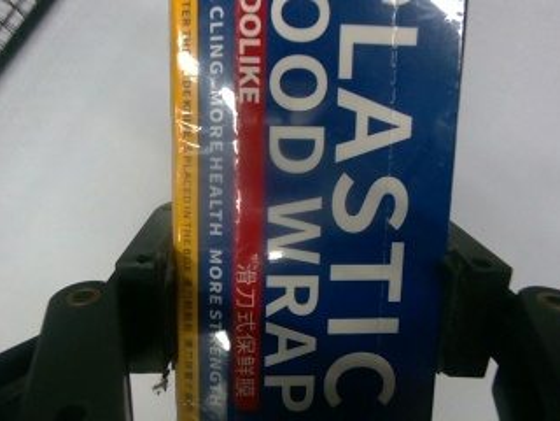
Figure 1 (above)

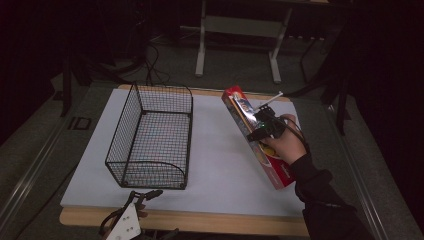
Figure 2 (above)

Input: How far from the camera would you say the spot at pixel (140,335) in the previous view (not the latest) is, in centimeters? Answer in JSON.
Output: {"result_cm": 6.3}
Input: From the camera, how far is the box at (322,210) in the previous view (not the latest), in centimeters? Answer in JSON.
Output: {"result_cm": 6.3}
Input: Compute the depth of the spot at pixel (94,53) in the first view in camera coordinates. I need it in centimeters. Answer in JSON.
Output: {"result_cm": 24.1}
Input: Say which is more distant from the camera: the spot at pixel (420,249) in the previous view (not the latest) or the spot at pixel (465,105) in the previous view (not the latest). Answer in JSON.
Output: {"result": "spot at pixel (465,105) in the previous view (not the latest)"}
